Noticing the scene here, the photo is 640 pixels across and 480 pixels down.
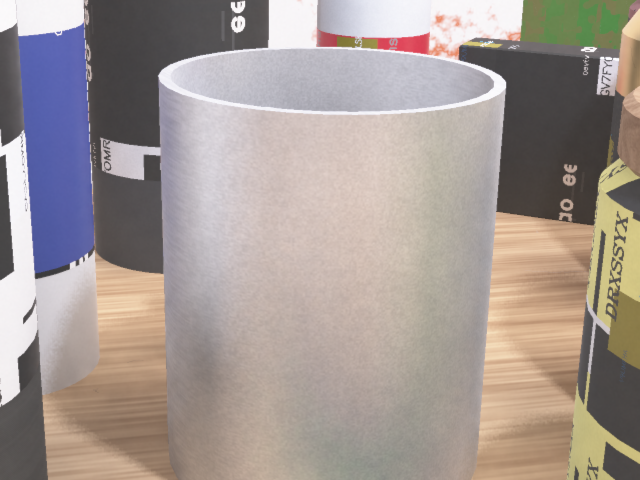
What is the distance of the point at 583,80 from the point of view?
0.516 metres

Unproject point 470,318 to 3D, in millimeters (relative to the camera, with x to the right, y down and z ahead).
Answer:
(39, 20, 291)

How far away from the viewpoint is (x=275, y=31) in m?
0.913

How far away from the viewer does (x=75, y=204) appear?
0.352 meters

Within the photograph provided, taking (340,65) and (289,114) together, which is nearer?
(289,114)

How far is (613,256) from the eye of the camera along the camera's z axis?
0.240 metres

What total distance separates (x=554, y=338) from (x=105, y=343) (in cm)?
16.3

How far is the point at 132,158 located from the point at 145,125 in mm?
16

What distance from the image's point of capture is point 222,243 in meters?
0.273

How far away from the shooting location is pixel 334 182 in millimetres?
259

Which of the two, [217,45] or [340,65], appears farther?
[217,45]

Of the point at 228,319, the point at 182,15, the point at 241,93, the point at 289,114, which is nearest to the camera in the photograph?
the point at 289,114

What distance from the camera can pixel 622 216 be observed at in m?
0.235

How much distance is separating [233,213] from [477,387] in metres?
0.088

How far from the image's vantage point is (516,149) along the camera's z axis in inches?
21.19

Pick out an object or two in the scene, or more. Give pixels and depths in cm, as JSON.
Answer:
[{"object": "mug", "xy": [327, 262], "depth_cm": 26.5}]

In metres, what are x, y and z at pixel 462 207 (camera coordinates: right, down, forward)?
(0.035, -0.008, 0.275)

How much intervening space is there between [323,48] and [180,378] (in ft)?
0.357
